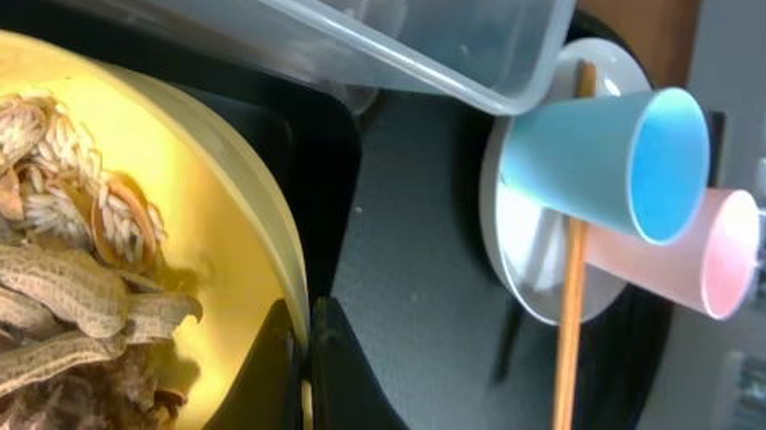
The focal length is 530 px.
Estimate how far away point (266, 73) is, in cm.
21.1
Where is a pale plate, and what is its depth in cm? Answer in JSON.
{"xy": [525, 237], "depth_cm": 34.4}
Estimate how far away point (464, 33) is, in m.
0.215
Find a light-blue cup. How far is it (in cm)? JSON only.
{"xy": [607, 154], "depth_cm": 24.7}
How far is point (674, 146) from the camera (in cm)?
27.6
